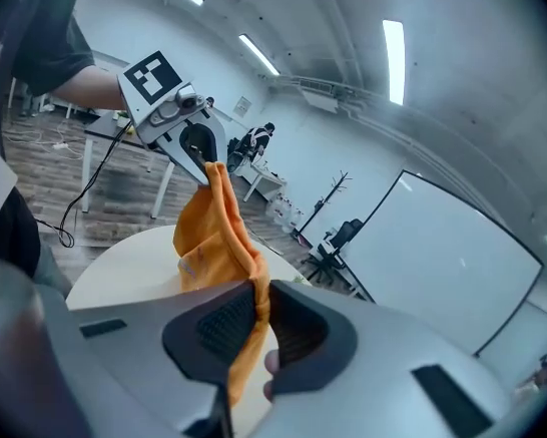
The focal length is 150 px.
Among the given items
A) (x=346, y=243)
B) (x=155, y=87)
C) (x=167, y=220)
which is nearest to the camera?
(x=155, y=87)

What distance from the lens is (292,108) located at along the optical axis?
12.332 ft

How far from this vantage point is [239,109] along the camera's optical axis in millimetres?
3852

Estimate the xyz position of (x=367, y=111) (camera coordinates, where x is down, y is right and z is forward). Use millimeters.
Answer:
(-2120, 1930, 2371)

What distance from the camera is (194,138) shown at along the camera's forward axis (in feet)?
0.663

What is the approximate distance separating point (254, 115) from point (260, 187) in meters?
2.523

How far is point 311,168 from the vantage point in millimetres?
3354

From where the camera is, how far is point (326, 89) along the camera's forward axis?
7.767ft

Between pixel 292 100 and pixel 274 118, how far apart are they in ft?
2.557

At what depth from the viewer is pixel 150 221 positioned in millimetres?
1296

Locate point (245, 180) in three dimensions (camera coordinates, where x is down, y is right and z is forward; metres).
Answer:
(-1.176, -0.847, 4.519)

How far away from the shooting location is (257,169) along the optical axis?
3150 millimetres

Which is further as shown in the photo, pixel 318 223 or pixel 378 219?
pixel 318 223

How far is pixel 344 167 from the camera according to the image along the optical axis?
2942 millimetres

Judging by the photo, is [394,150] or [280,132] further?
[280,132]

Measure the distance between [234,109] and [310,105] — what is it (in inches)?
86.38

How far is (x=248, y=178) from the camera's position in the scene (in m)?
4.379

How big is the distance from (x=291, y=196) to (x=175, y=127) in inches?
137.29

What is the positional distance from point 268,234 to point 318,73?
12.605ft

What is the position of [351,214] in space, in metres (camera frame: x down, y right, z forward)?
(-0.065, 1.527, 2.818)

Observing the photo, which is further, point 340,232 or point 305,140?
point 305,140

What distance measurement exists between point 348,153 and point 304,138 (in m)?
1.210

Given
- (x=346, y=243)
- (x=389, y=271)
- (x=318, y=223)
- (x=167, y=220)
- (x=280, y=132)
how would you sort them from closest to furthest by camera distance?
(x=389, y=271), (x=346, y=243), (x=167, y=220), (x=318, y=223), (x=280, y=132)
